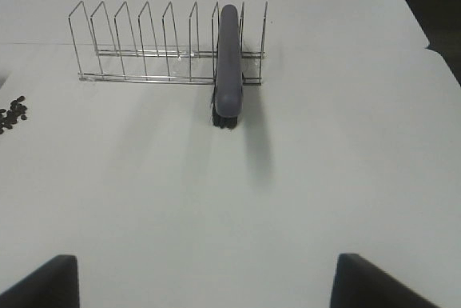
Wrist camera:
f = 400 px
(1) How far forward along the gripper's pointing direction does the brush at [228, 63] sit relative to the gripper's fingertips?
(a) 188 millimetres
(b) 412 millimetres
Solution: b
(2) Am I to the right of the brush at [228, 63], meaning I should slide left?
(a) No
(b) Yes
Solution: a
